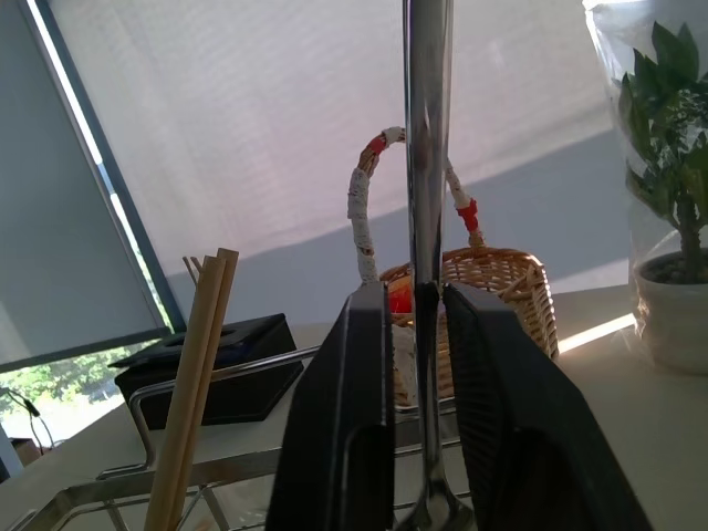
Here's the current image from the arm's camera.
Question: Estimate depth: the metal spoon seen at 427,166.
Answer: 87 mm.

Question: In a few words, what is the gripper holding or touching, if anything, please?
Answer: A shiny metal utensil handle

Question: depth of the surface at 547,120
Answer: Roughly 687 mm from the viewpoint.

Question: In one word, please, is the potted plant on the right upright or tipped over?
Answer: Upright

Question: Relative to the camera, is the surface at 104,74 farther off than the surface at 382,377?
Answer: Yes.

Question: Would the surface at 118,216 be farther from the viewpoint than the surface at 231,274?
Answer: Yes.

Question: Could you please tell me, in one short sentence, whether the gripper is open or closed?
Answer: The gripper is nearly closed.

